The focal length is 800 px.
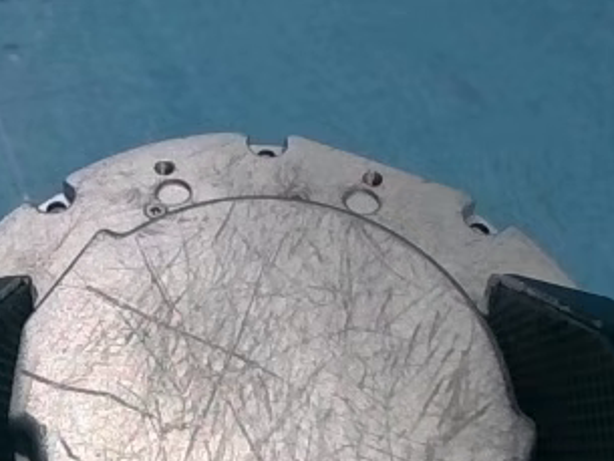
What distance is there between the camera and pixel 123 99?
0.165 meters

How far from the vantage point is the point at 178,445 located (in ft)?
0.276

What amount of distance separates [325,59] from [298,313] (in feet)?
0.333

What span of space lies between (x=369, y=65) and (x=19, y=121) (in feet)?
0.264

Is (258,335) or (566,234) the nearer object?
(258,335)

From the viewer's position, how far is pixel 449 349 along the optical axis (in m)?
0.097

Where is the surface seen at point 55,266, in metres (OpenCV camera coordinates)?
(-0.033, 0.005, 0.100)

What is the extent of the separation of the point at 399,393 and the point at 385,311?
1.1cm

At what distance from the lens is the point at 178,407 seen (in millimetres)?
87

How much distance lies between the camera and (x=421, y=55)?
0.631 feet

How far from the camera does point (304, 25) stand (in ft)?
0.624

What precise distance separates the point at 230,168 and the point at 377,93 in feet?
0.251

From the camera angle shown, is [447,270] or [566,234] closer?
[447,270]

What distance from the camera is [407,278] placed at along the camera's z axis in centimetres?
10.3

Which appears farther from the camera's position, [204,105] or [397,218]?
[204,105]

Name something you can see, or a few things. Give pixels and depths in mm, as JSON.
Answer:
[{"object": "closed lid", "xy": [270, 395], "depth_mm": 89}]

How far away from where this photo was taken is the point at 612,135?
0.190 metres

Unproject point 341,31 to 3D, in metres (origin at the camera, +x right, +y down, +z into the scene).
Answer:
(0.008, -0.047, 0.192)
